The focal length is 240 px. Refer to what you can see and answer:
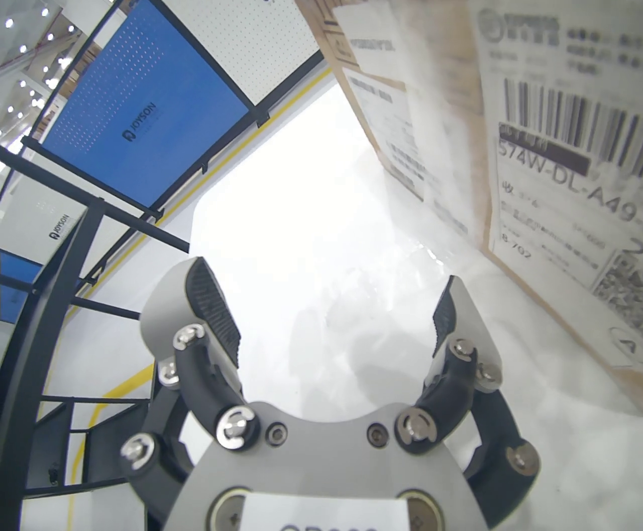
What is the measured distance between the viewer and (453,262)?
0.161 metres

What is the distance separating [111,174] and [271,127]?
1.498 m

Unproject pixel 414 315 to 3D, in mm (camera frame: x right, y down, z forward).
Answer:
(59, 33, 160)

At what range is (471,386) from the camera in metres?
0.069

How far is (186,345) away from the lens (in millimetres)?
77

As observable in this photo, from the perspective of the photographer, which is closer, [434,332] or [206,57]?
[434,332]

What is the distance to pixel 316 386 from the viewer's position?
0.175 m

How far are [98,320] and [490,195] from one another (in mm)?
3156

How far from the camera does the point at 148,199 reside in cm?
231.6

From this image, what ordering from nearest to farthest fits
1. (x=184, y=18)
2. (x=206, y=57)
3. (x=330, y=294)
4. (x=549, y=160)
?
(x=549, y=160)
(x=330, y=294)
(x=184, y=18)
(x=206, y=57)

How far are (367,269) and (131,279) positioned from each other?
2.682 metres

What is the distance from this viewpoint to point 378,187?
0.724ft

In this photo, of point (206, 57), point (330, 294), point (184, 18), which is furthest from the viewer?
point (206, 57)

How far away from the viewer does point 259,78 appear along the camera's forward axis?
6.170 ft

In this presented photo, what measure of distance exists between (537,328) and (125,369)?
2208 millimetres

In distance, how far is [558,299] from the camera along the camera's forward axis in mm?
99

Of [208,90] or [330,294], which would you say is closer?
[330,294]

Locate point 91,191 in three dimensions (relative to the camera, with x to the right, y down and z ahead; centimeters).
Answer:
(-215.2, -67.7, 206.1)

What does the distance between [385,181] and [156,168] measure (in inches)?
103.75

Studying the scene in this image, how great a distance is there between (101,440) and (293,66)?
288.1cm

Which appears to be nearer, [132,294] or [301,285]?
[301,285]

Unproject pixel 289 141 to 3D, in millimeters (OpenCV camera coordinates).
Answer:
(-54, -179, 342)

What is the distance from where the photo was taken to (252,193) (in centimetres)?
33.7
